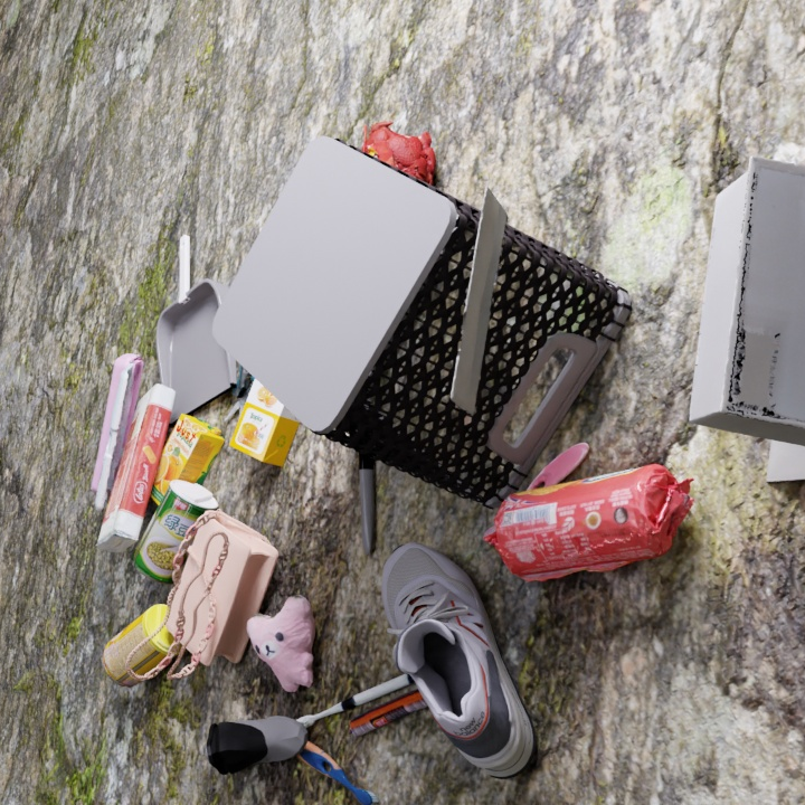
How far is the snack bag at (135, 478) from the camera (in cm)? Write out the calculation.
Edges: (159, 384), (114, 552)
Physical span ≈ 23.0 cm
Span in pixels = √((159 − 114)² + (552 − 384)²) = 174 px
Focal length ≈ 1030 px
Distance = focal length × physical span ÷ span in pixels = 1030 × 23.0 ÷ 174 = 136.1 cm
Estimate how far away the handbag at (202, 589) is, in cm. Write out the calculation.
Edges: (234, 518), (171, 679)
Physical span ≈ 19.8 cm
Span in pixels = √((234 − 171)² + (679 − 518)²) = 173 px
Distance = focal length × physical span ÷ span in pixels = 1030 × 19.8 ÷ 173 = 117.9 cm
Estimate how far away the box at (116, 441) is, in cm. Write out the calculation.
Edges: (130, 353), (101, 509)
Physical span ≈ 21.9 cm
Span in pixels = √((130 − 101)² + (509 − 353)²) = 159 px
Distance = focal length × physical span ÷ span in pixels = 1030 × 21.9 ÷ 159 = 141.9 cm
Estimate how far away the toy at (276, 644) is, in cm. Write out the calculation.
Edges: (288, 597), (288, 692)
Physical span ≈ 10.3 cm
Span in pixels = 692 − 597 = 95 px
Distance = focal length × physical span ÷ span in pixels = 1030 × 10.3 ÷ 95 = 111.7 cm
